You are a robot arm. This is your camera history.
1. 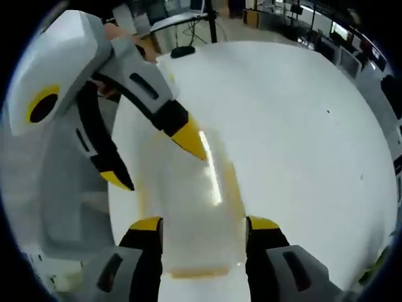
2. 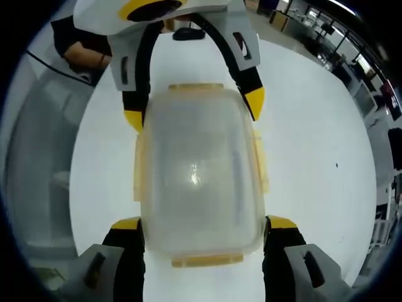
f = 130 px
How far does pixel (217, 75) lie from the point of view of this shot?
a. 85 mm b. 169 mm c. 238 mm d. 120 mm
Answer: c
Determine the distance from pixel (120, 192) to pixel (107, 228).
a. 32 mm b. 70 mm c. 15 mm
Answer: b
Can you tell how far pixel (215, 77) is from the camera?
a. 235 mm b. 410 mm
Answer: a
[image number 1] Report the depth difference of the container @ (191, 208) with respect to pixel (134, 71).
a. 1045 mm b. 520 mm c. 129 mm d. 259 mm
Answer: c
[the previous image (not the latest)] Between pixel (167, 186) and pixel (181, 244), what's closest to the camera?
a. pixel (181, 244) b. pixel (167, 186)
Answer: a
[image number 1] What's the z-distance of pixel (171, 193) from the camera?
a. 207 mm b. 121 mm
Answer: a
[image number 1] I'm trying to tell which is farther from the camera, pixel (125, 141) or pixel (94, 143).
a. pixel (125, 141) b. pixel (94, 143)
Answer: a
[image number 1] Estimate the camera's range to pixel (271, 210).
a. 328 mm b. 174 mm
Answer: b
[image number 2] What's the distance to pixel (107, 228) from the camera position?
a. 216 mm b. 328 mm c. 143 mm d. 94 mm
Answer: c
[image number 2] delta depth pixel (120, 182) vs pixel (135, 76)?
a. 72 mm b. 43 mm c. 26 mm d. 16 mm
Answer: a
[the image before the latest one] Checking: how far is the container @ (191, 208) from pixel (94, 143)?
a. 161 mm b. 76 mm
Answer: a
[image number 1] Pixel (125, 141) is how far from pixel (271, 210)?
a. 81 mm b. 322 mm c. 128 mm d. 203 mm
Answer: b
